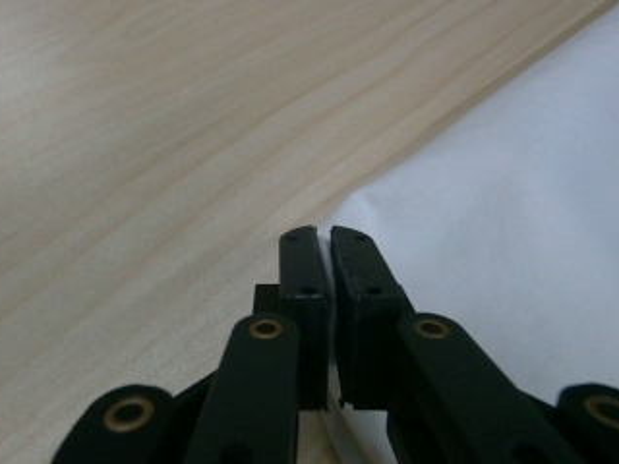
Please tell me the depth of the cloth at 556,194 as seen from the camera.
About 0.125 metres
How far does the camera sit from point 606,39?
About 0.176 metres
Pick the nearer of point 113,337 and point 225,89.
Point 113,337
Along the viewing direction, how far away is point 314,273?
About 0.085 metres
What is the true 3D distance from point 606,39 to the cloth at 556,194?
About 0.098 metres
Depth of point 55,414 from the viewer?
About 0.099 metres
What's the z-distance of point 37,279 from the camera?
About 0.113 metres
Guess how far point 206,275 is from the lens.
About 0.120 metres
